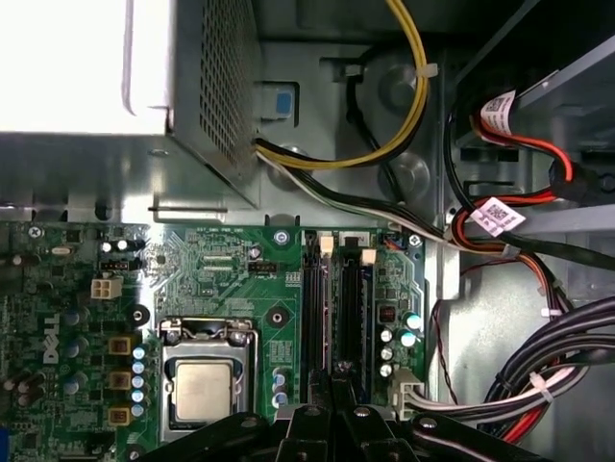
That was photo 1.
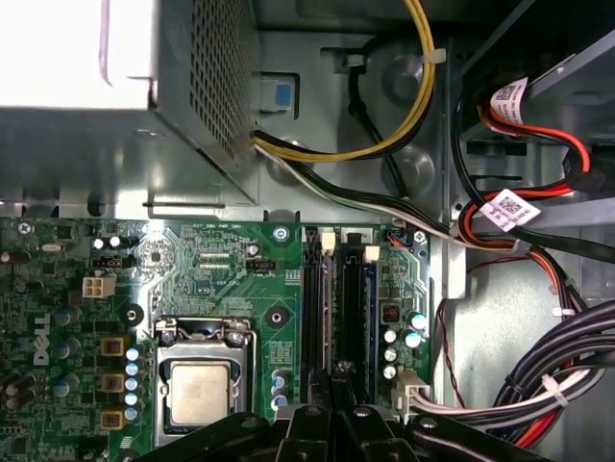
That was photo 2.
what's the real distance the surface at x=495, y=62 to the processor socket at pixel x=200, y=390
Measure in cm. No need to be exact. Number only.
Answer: 21
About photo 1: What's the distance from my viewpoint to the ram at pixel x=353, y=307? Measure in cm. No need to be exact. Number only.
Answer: 20
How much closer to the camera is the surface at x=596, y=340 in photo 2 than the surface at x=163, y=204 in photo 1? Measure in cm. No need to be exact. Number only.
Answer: 6
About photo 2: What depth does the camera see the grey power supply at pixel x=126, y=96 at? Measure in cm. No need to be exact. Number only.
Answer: 6
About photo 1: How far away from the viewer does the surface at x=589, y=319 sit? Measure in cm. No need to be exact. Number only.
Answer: 15
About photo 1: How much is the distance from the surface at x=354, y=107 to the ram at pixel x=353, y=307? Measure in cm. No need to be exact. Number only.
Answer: 11
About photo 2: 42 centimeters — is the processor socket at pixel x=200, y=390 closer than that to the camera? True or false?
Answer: True.
